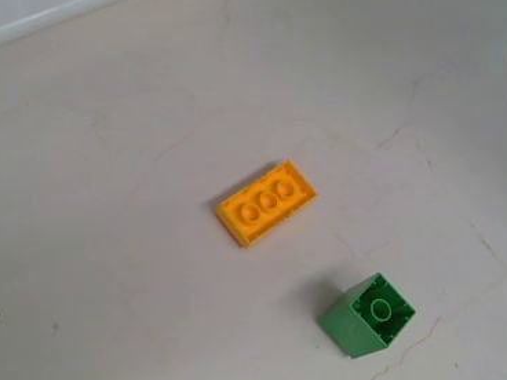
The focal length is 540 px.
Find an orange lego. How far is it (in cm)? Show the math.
Position in the image: (269, 200)
Endpoints: (252, 184), (280, 222)
Apparent size = √((280 − 252)² + (222 − 184)²) = 47 px
Real size ≈ 3.0 cm
Depth = focal length × real size ÷ apparent size = 540 × 3.0 ÷ 47 = 34.5 cm
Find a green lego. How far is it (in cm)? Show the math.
Position in the image: (371, 313)
Endpoints: (339, 346), (395, 290)
Apparent size = √((395 − 339)² + (346 − 290)²) = 79 px
Real size ≈ 4.7 cm
Depth = focal length × real size ÷ apparent size = 540 × 4.7 ÷ 79 = 32.1 cm
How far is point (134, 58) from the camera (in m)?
0.366
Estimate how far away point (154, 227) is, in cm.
32.6
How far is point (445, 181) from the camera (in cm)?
40.9
